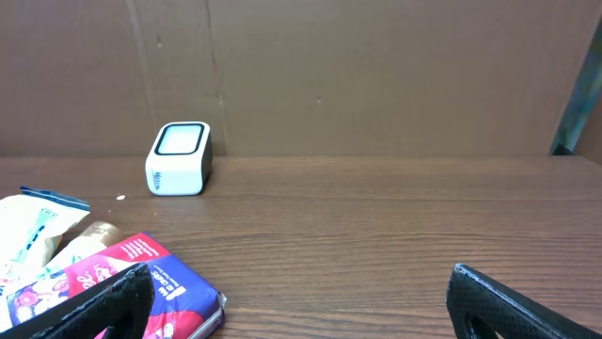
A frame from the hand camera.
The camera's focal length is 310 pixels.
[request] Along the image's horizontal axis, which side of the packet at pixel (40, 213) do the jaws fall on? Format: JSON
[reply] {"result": "right"}
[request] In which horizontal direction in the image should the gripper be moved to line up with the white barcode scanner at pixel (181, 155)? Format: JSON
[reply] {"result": "left"}
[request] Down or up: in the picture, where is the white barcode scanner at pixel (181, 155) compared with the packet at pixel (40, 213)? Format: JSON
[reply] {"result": "up"}
